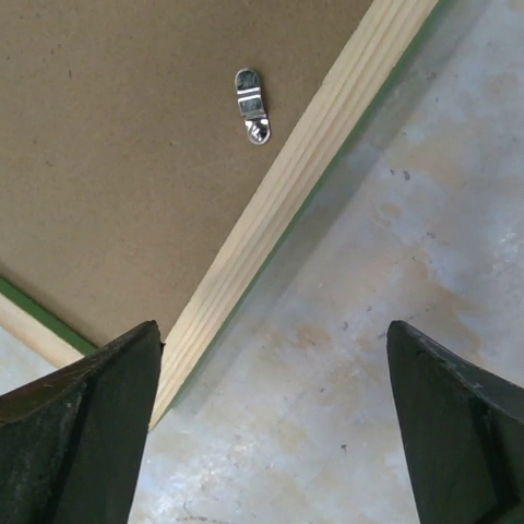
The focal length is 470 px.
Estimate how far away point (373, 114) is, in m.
0.156
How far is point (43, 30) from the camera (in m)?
0.165
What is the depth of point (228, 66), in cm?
15.2
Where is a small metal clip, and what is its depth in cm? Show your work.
Pixel: (246, 79)
Endpoints: (243, 69), (260, 144)
Span in pixels = √((260 - 243)² + (144 - 69)²) = 77 px
True span ≈ 2.4 cm
Depth = focal length × true span / span in pixels = 470 × 2.4 / 77 = 14.6 cm
